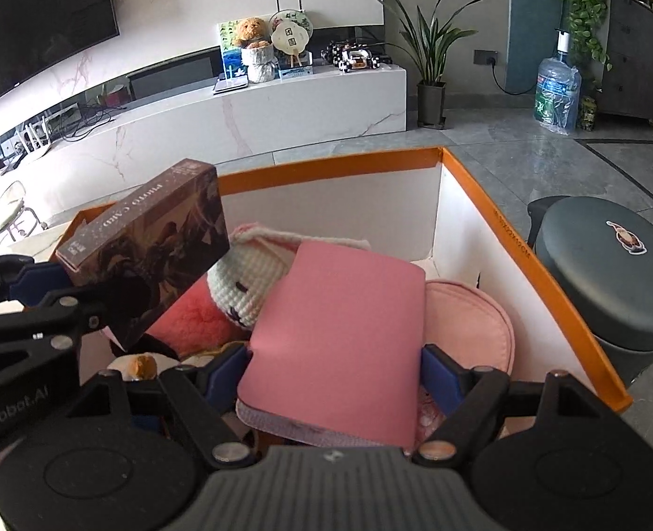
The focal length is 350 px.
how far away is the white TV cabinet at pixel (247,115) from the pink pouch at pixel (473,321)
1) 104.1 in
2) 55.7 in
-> 2)
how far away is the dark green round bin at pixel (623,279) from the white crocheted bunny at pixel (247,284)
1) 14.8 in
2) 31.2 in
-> 1)
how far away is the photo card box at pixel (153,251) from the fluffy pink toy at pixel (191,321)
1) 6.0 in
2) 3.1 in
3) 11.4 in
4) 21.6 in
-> 2)
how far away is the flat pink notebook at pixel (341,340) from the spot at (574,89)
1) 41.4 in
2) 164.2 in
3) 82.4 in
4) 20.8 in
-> 3)
